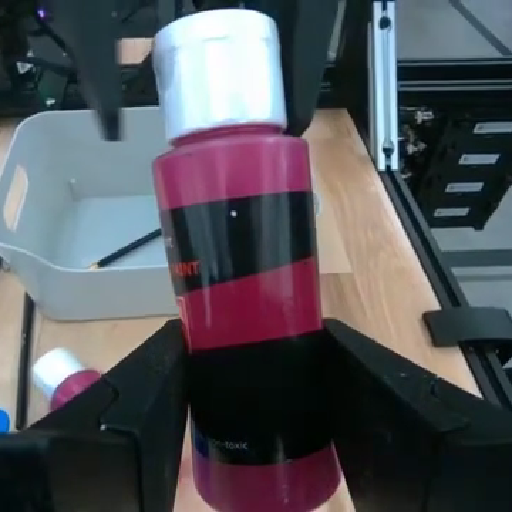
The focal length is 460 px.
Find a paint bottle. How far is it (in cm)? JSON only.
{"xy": [233, 169], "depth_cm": 8.5}
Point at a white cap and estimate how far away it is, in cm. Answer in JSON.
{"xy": [218, 71], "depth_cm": 8.6}
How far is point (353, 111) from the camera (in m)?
0.485
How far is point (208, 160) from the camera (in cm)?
8.5
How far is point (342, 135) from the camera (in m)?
0.468
